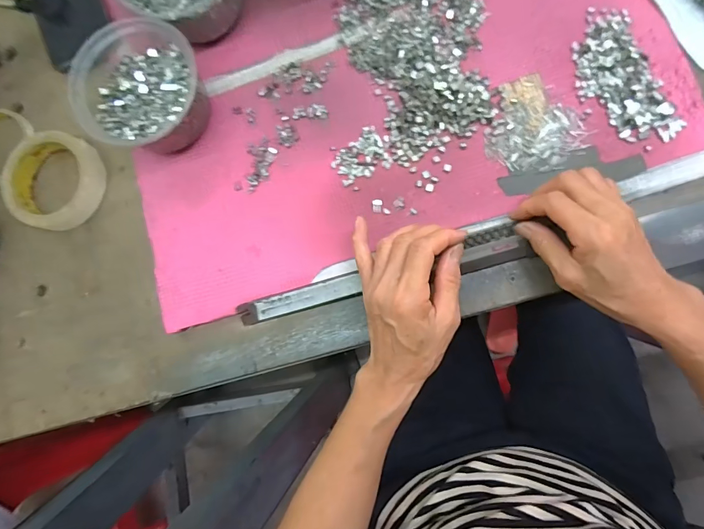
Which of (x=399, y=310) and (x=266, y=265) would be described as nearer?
(x=399, y=310)

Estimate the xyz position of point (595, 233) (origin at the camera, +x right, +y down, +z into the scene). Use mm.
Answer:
(170, -22, 263)

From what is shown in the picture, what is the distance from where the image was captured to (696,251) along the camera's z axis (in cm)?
31.5

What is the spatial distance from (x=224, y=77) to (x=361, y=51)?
14.1cm

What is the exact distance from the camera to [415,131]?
0.369m

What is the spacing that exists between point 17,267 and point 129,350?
0.165 metres

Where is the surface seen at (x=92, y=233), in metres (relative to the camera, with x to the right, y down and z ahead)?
(-0.272, -0.032, 0.445)

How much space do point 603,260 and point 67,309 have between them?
491 millimetres

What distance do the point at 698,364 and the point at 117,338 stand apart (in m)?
0.504

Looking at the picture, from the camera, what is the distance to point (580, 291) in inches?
11.37

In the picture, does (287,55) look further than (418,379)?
Yes

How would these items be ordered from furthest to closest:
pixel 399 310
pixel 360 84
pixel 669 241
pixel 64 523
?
pixel 64 523 → pixel 360 84 → pixel 669 241 → pixel 399 310

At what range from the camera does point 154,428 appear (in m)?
0.867

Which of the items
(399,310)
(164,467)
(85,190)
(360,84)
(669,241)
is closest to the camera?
(399,310)

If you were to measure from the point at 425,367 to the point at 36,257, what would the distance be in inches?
16.69

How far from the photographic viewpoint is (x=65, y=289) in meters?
0.430

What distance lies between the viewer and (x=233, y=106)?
1.362 ft

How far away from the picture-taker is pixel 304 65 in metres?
0.405

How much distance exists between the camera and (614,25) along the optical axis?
1.141ft

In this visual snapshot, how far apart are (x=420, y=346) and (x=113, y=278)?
12.74 inches

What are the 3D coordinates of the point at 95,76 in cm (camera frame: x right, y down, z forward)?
(-24.2, -17.7, 40.7)

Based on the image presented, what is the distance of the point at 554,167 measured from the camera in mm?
344
